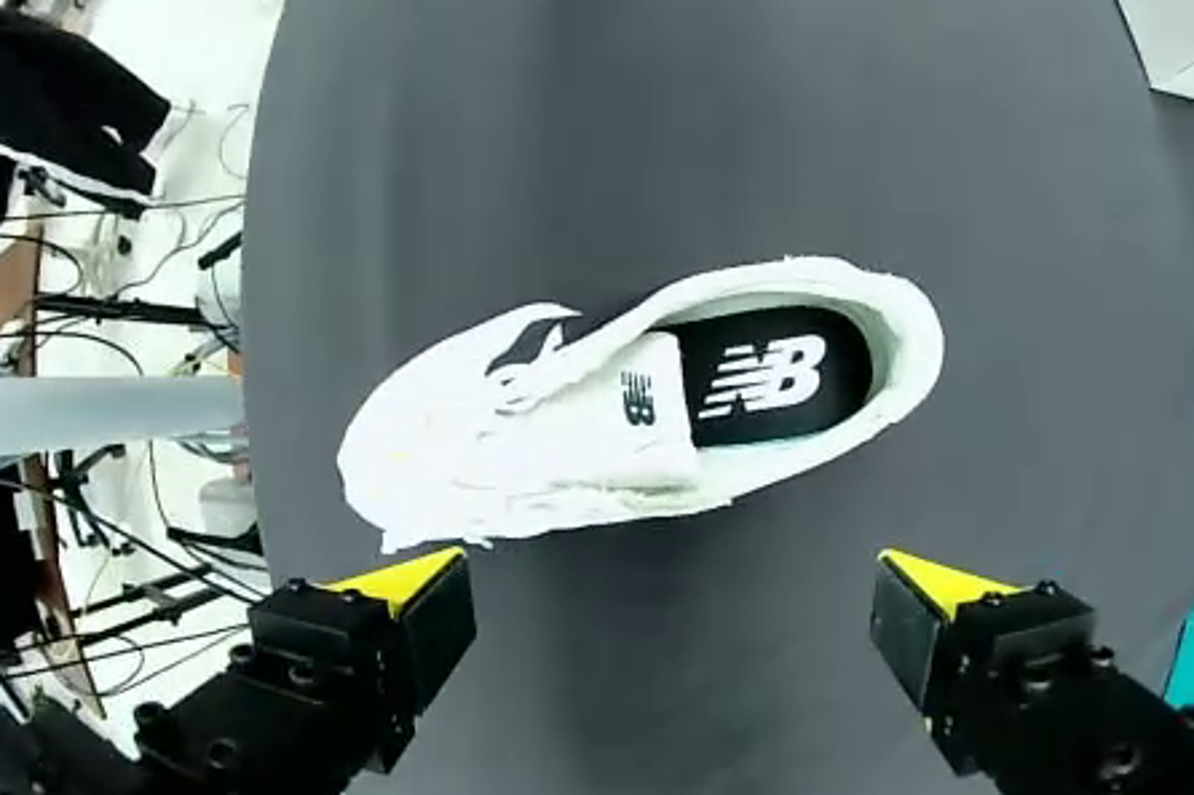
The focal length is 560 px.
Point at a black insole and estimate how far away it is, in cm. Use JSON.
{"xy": [769, 373], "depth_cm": 24.2}
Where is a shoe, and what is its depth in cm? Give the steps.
Location: (555, 418)
Edges: (624, 312), (661, 514)
Size in pixels = sqrt((661 - 624)^2 + (514 - 312)^2) = 205 px
Physical size: about 7.4 cm
Distance = focal length * physical size / size in pixels = 560 * 7.4 / 205 = 20.2 cm
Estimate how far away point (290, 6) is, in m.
0.32
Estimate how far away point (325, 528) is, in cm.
30.8
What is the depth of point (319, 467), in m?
0.31
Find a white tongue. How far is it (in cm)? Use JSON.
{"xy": [614, 432], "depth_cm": 19.6}
